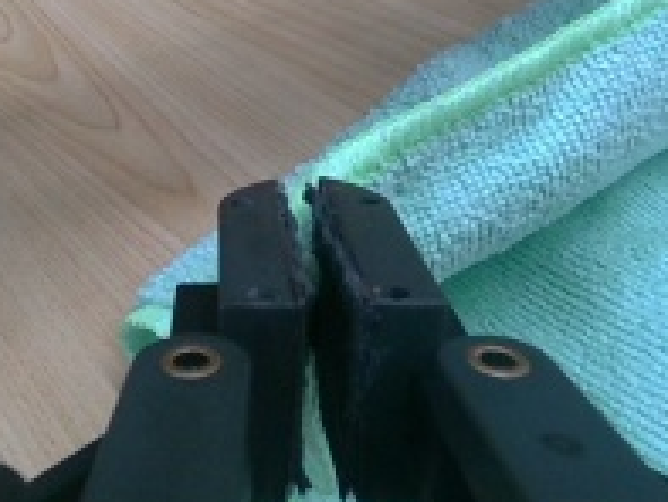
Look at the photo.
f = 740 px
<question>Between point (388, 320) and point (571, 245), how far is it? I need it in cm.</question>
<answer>11.4 cm</answer>
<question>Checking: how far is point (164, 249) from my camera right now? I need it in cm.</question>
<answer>18.7 cm</answer>
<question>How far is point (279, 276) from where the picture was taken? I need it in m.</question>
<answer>0.084 m</answer>
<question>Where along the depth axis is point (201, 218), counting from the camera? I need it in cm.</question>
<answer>19.3 cm</answer>
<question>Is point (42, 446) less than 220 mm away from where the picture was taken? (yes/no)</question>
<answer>Yes</answer>
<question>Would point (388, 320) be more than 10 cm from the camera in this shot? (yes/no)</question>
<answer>No</answer>
